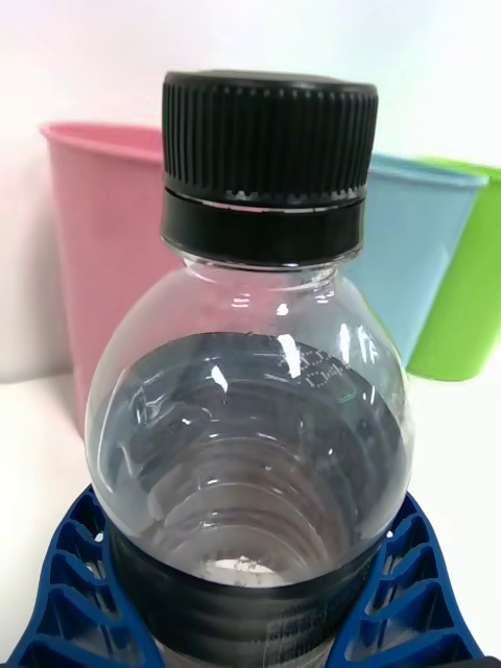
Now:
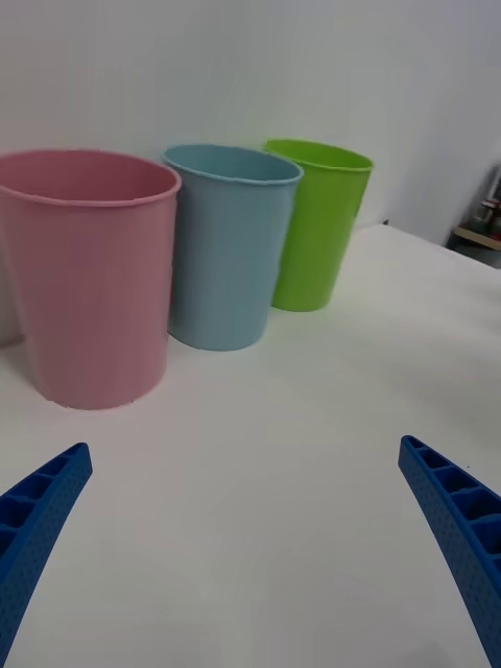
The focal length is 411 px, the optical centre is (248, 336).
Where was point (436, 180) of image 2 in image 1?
out of view
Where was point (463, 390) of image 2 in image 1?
out of view
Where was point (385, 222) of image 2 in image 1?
out of view
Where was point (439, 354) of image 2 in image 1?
out of view
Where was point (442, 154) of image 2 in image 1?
out of view
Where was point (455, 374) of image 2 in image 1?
out of view
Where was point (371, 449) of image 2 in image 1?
out of view
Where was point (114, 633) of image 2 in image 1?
out of view
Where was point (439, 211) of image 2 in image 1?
out of view
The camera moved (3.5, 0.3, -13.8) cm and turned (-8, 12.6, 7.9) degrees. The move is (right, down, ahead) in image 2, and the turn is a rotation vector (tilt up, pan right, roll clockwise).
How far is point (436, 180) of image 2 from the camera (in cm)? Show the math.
In image 1: out of view, so can't triangulate
Depth ≈ 111.2 cm
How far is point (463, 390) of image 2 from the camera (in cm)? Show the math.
In image 1: out of view, so can't triangulate
Depth ≈ 52.5 cm
